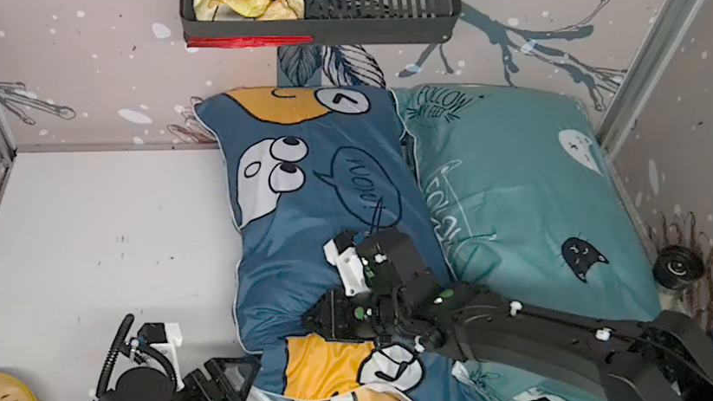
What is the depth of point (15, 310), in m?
1.021
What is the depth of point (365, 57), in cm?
115.0
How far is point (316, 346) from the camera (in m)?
0.861
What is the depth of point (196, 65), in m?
1.148
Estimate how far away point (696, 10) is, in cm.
101.4
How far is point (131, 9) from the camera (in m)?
1.056
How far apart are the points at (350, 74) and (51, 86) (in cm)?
55.7
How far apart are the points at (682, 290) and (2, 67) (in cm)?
117.0
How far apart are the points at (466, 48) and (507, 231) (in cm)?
38.8
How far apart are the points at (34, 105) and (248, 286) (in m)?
0.587
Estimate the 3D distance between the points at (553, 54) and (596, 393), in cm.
78.4
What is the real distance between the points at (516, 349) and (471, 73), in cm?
70.7
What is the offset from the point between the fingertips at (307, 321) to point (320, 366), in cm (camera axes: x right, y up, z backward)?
1.5, -5.3, 4.1
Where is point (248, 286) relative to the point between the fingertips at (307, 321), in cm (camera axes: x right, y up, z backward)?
-8.5, 4.5, -4.0
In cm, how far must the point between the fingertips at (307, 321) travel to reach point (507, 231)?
31.4
